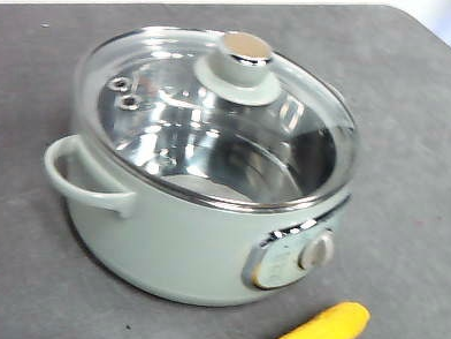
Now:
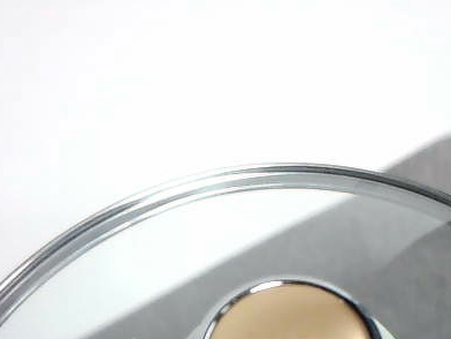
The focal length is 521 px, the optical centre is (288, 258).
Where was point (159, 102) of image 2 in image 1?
out of view
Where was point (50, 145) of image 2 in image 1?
out of view
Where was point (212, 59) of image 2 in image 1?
out of view
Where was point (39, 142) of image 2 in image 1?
out of view
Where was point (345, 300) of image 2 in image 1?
moved
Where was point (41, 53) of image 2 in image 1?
out of view
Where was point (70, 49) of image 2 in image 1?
out of view
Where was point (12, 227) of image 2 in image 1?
out of view
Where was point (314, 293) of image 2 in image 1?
moved
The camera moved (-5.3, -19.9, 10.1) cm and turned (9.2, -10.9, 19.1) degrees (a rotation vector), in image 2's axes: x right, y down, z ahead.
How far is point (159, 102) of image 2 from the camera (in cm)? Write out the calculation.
In image 1: out of view, so can't triangulate
Depth ≈ 59.1 cm
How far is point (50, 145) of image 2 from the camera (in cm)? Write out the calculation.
In image 1: out of view, so can't triangulate
Depth ≈ 53.4 cm
